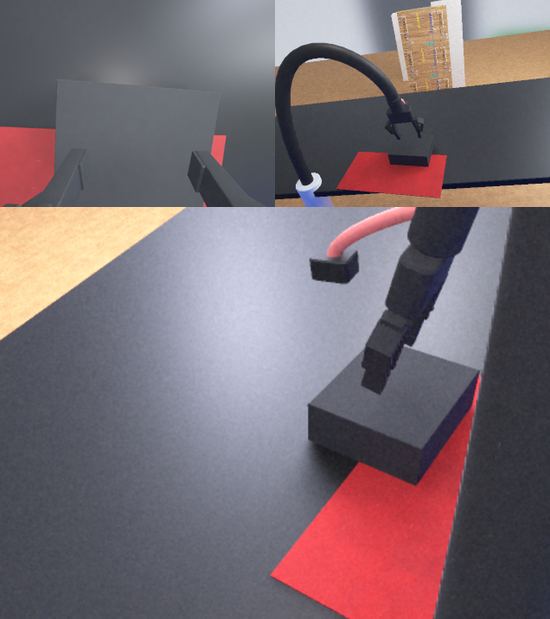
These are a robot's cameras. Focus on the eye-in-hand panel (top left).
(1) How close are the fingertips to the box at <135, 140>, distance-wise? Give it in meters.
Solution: about 0.030 meters
